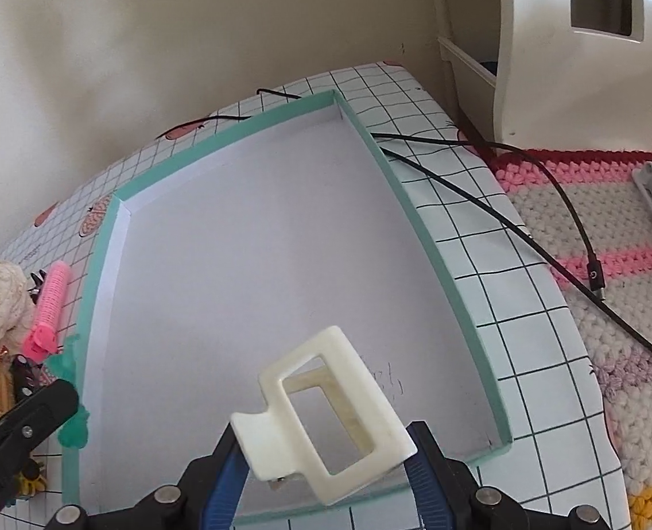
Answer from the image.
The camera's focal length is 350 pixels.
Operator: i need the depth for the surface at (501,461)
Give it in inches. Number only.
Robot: 4.8
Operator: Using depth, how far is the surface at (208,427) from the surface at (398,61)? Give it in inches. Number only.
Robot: 20.0
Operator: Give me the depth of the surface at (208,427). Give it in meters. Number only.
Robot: 0.163
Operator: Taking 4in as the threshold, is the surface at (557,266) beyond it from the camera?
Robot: Yes.
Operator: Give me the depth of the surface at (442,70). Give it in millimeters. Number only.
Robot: 449
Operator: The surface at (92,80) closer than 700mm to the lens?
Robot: Yes.
